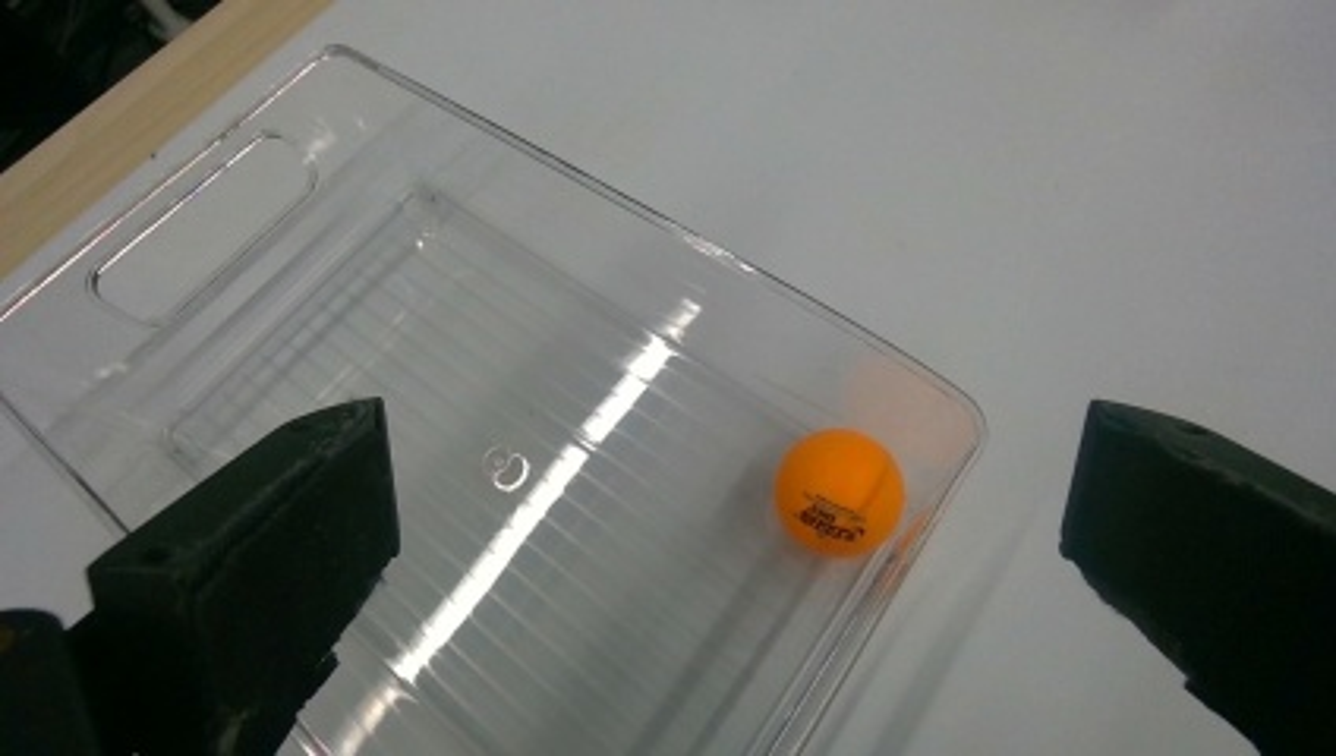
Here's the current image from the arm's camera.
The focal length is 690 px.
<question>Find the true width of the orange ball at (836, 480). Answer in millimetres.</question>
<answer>Approximately 37 millimeters.</answer>
